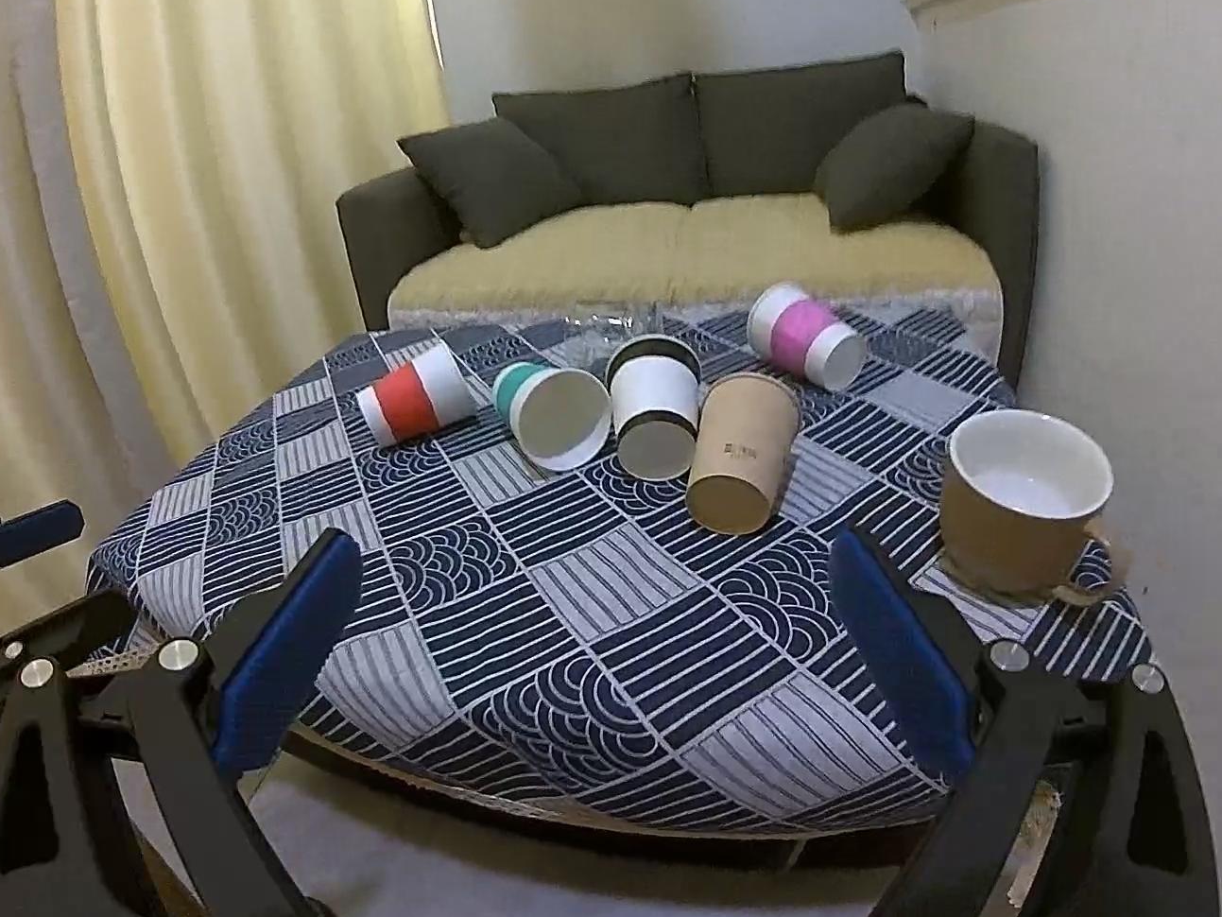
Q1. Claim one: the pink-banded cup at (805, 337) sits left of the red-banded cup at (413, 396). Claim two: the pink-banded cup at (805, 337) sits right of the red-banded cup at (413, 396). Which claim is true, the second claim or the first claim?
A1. the second claim

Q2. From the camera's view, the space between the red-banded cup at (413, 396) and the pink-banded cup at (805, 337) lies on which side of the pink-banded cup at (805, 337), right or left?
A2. left

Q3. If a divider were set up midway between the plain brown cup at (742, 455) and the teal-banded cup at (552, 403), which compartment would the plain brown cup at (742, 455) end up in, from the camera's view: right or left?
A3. right

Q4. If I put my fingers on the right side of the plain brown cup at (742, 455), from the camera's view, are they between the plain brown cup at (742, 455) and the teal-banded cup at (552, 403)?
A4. no

